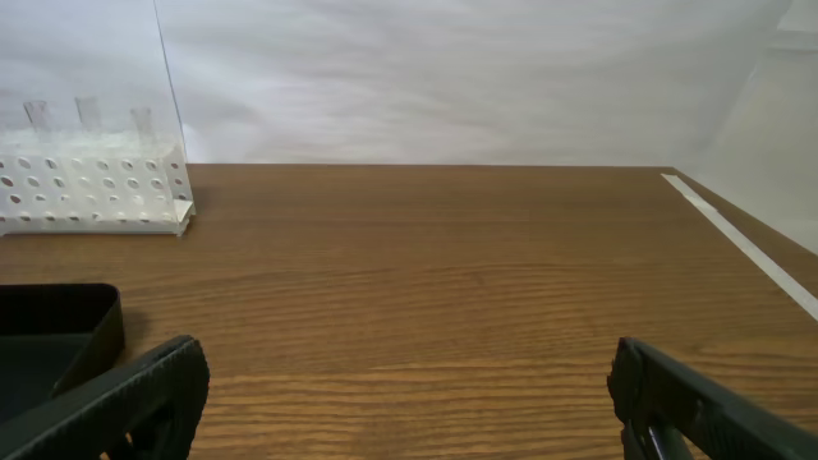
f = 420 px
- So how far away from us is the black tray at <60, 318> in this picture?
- It's 30.5cm away.
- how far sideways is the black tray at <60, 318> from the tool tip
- It comes to 26.7cm left.
